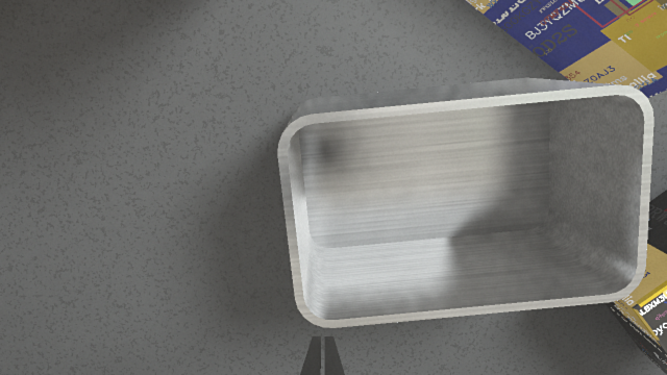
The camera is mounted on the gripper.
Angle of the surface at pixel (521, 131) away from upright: 90 degrees
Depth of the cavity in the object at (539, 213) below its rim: 71mm
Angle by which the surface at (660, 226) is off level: 90 degrees
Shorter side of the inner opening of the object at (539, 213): 68mm
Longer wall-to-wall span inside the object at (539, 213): 114mm
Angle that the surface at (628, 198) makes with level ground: 90 degrees
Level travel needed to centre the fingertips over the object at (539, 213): 55mm
